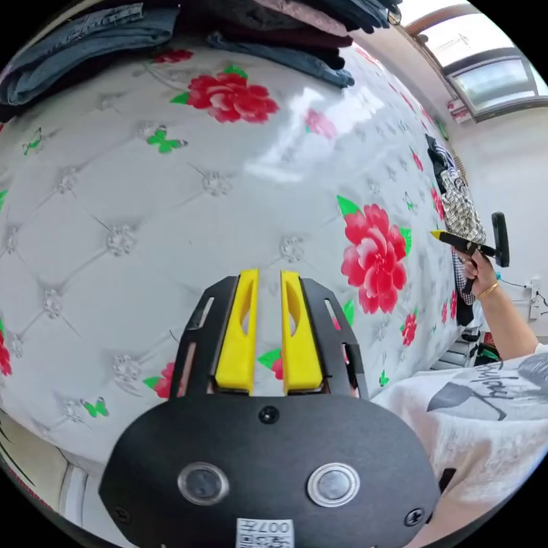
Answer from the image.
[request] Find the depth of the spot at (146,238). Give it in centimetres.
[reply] 16.9 cm from the camera.
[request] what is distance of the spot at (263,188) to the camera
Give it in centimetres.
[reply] Roughly 22.5 cm from the viewpoint.
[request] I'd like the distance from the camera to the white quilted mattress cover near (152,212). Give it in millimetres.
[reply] 171 mm, roughly.
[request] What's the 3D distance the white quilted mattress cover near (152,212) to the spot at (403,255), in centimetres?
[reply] About 45.5 cm apart.
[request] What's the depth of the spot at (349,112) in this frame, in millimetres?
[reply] It's 323 mm away.
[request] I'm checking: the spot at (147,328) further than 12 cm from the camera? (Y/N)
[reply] Y
